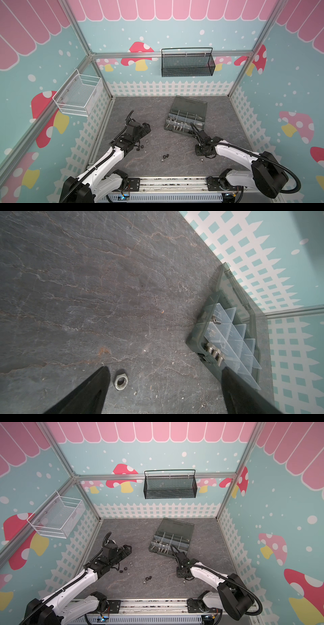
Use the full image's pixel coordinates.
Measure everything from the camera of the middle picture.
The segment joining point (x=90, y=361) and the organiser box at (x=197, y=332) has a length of 228 millimeters.
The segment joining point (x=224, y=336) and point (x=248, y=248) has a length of 379 millimeters.
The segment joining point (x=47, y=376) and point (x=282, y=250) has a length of 726 millimeters.
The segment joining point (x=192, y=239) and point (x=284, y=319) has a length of 745 millimeters.
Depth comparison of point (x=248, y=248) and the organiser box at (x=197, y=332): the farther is point (x=248, y=248).
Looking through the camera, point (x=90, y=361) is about 176 millimeters away.
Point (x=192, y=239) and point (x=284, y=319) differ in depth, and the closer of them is point (x=192, y=239).
